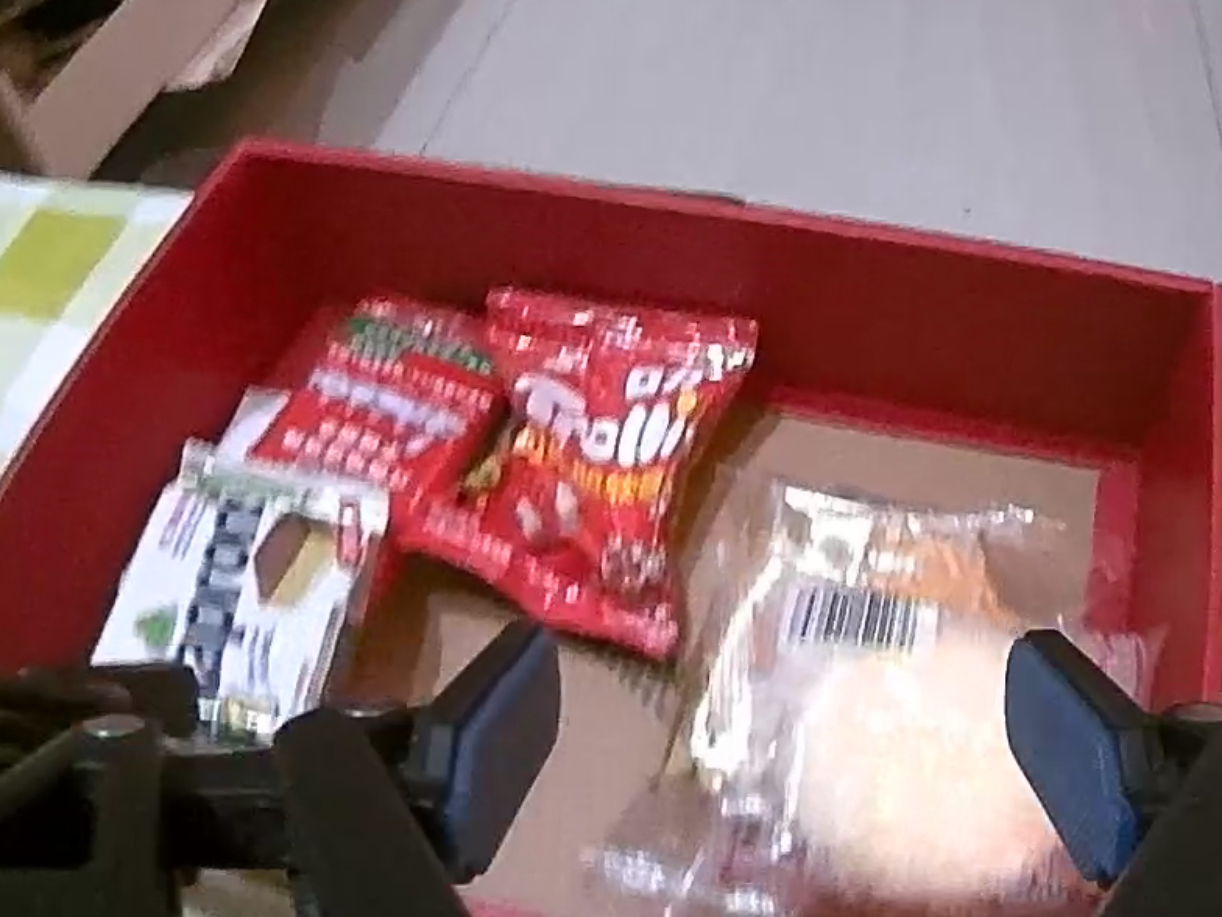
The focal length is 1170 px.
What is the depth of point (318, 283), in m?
0.35
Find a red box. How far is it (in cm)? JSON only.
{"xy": [928, 336], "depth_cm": 30.7}
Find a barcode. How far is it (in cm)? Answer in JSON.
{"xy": [859, 618], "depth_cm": 22.0}
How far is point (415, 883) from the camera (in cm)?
6.7
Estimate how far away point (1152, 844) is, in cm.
7.2
